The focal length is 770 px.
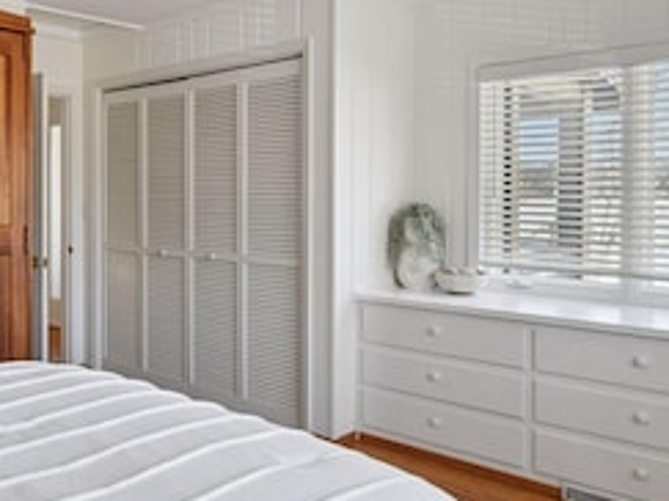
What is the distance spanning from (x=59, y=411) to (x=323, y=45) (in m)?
2.55

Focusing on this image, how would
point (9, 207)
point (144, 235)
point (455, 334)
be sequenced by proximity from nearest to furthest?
point (9, 207), point (455, 334), point (144, 235)

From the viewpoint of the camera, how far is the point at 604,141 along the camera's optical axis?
398 cm

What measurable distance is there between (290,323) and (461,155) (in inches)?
51.0

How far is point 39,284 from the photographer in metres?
4.95

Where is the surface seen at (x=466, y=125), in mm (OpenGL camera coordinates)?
(665, 685, -4322)

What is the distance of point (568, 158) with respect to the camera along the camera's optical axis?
13.4 ft

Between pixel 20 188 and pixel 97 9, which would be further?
pixel 97 9

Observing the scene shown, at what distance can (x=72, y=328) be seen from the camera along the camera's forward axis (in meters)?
5.11

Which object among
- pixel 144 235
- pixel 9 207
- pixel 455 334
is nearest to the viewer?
pixel 9 207

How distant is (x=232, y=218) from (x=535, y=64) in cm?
174

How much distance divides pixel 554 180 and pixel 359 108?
1023 millimetres

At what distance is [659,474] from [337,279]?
4.97ft

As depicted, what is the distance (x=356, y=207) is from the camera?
13.3ft

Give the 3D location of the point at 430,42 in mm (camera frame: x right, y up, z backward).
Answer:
(498, 1163, -4392)

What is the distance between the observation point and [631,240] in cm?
395

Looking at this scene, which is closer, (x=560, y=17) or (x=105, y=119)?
(x=560, y=17)

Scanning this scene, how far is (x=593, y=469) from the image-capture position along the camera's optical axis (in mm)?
3559

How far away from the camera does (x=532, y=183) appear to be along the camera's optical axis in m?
4.20

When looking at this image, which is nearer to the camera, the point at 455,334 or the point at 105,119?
the point at 455,334

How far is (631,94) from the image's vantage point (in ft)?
12.7

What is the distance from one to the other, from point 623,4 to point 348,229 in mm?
1632

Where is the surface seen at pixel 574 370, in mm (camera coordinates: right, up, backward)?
(955, -486, -3573)
